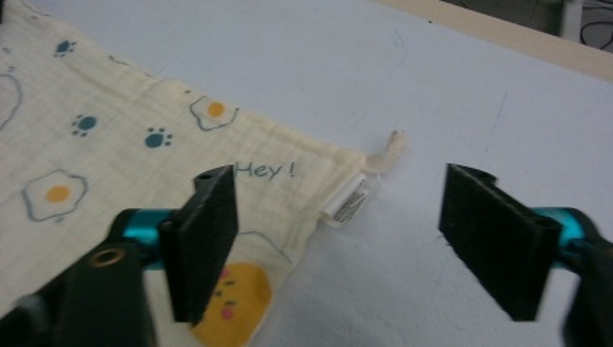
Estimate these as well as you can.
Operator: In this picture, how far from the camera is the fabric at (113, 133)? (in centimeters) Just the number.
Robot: 17.9
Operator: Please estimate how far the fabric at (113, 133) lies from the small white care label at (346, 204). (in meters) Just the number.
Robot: 0.137
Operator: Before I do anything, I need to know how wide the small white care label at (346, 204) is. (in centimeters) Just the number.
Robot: 1.4
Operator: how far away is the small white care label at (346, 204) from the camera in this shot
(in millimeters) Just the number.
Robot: 157
